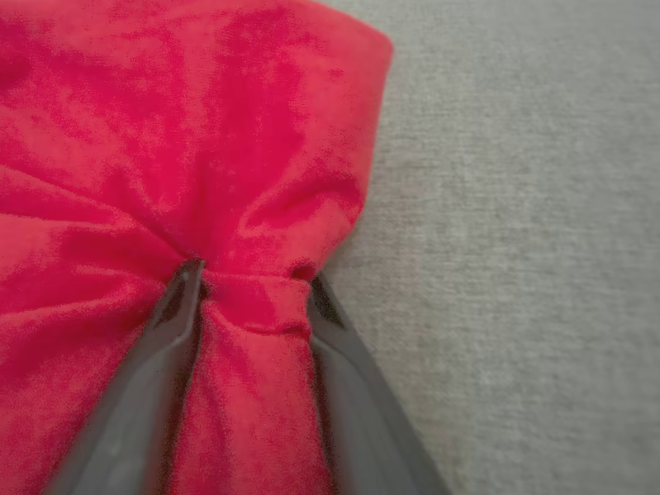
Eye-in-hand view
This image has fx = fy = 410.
the surface at (341,334) distance from viewpoint (centimeters):
8.4
camera proximity the surface at (201,381) vs the surface at (624,108):
surface at (201,381)
the surface at (524,429) depth (centimeters):
8.1
the surface at (370,322) distance from viewpoint (centimeters):
9.2
the surface at (503,336) camera range (centimeters):
9.0
sensor-to-surface at (444,416) distance (centimeters):
8.3
